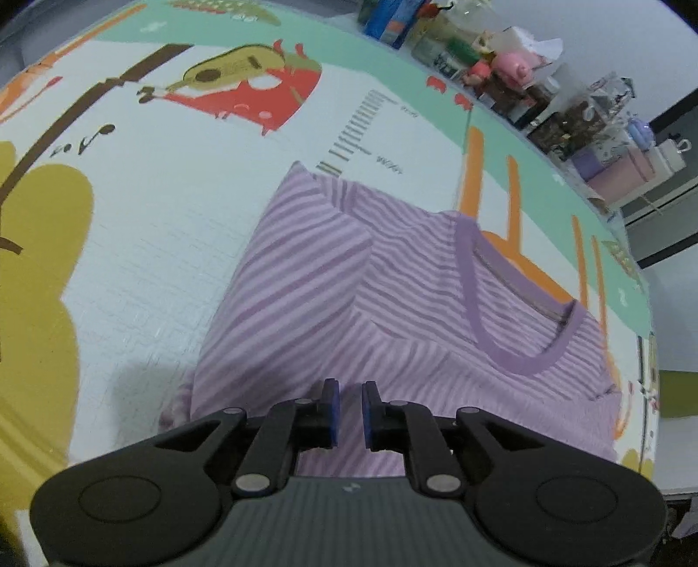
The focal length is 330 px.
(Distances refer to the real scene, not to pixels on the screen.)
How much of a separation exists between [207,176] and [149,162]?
0.049m

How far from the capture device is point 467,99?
0.390 meters

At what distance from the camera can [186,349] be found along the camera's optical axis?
0.546 ft

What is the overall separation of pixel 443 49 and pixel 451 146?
0.203 meters

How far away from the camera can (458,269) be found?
0.238m

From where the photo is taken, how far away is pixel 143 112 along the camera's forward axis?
195 millimetres

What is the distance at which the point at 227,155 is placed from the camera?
0.696ft

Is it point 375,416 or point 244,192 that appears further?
point 244,192

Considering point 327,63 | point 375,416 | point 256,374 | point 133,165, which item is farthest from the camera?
point 327,63

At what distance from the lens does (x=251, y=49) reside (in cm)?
27.8

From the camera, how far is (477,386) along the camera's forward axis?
220mm

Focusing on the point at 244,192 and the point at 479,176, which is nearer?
the point at 244,192

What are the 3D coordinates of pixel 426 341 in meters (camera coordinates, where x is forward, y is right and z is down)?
(0.215, 0.052, 0.023)

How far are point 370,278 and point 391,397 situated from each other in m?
0.078

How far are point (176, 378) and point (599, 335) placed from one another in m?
0.383

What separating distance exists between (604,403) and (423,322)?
252 millimetres

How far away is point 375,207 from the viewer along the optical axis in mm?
234

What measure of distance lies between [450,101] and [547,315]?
312mm

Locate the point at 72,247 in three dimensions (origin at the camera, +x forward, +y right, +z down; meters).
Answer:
(0.152, -0.180, -0.039)

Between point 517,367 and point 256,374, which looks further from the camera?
point 517,367

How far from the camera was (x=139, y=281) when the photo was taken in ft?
0.545

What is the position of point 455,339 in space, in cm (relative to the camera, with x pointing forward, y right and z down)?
(22.3, 7.5, 2.3)

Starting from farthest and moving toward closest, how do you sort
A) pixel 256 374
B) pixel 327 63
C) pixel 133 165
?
1. pixel 327 63
2. pixel 133 165
3. pixel 256 374
